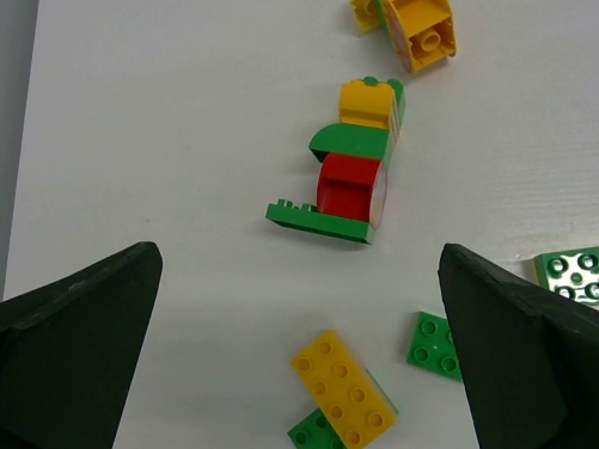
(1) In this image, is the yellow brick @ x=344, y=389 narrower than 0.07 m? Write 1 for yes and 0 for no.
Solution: 1
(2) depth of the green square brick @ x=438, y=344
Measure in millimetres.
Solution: 272 mm
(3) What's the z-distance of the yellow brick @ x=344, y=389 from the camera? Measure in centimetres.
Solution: 26.9 cm
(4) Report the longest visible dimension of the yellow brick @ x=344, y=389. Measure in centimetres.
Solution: 6.3 cm
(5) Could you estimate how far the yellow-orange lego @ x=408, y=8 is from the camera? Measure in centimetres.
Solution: 29.6 cm
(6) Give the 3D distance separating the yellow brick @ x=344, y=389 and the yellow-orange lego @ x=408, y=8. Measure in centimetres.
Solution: 23.7 cm
